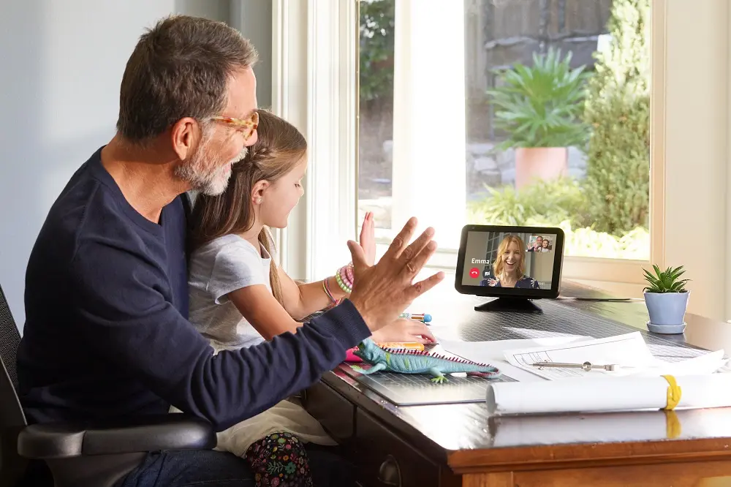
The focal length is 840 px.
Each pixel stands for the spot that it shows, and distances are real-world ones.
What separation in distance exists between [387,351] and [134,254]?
1.37ft

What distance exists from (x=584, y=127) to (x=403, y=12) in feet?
2.82

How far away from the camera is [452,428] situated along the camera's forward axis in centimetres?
98

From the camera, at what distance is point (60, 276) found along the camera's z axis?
1184 millimetres

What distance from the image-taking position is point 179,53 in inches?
50.0

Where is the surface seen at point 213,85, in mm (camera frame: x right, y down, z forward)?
(-235, -244, 1298)

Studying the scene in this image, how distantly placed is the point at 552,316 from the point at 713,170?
75cm

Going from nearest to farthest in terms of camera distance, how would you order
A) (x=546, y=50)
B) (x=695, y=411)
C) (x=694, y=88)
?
(x=695, y=411), (x=694, y=88), (x=546, y=50)

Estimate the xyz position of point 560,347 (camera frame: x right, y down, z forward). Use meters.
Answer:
(0.32, 0.17, 1.37)

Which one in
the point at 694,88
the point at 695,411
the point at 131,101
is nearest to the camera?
the point at 695,411

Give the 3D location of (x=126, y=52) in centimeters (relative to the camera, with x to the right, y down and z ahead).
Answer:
(-80, -64, 282)

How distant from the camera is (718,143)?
2.19 m

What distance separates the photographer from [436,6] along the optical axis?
311 centimetres

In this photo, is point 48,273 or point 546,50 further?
point 546,50

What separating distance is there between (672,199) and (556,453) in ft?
5.06

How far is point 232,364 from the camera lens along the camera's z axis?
119 cm

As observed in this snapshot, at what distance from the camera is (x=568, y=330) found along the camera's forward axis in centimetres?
162

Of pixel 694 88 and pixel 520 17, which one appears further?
pixel 520 17

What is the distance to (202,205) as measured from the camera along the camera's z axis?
1.71 m

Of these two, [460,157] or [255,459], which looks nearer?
[255,459]

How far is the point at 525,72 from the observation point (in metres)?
2.94

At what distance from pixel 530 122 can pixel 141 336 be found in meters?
2.05

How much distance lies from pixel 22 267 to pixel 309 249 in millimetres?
952
